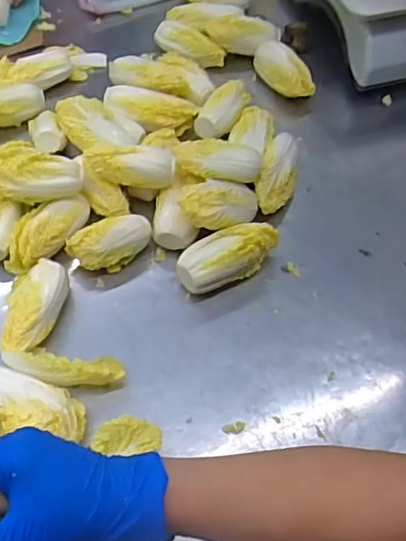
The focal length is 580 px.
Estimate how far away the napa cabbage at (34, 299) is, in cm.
62.8
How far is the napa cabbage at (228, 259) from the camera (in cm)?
65.5
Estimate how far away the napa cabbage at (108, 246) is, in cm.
67.2
